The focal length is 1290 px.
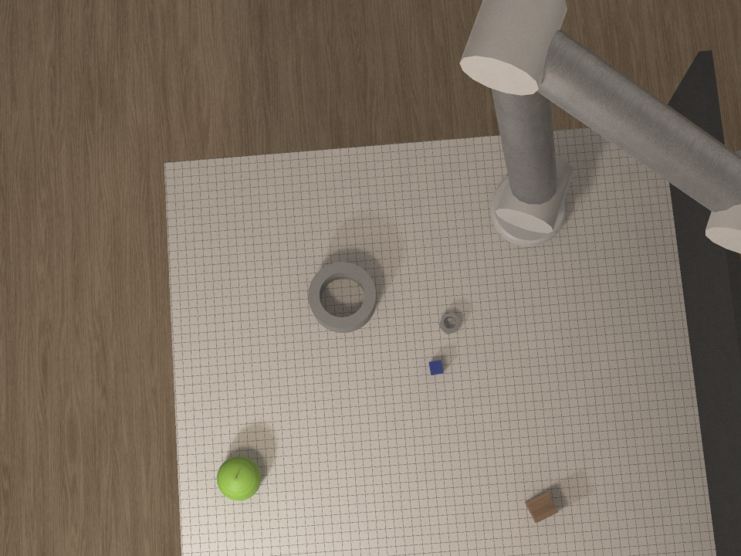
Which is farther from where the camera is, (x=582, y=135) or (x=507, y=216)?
(x=582, y=135)

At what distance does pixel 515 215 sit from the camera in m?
2.077

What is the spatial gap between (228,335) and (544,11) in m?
0.929

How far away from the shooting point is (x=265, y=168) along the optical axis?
225.8 centimetres

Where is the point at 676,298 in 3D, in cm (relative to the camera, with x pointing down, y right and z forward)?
(3.5, 52.1, 219.1)

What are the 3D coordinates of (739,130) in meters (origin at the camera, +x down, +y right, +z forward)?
(-0.358, 0.899, 3.135)

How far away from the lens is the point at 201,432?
7.117 feet

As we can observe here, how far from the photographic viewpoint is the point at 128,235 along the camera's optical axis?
123.15 inches

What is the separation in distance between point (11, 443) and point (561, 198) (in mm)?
1588

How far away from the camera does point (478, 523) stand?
83.68 inches

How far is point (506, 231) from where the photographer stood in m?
2.187

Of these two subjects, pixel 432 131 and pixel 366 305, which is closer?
pixel 366 305

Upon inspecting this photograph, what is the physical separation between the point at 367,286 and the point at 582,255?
376 mm

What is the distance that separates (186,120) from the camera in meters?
3.183

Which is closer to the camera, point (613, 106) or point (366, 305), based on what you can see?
point (613, 106)

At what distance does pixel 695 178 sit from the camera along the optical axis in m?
1.582

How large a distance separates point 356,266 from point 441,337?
18.9cm
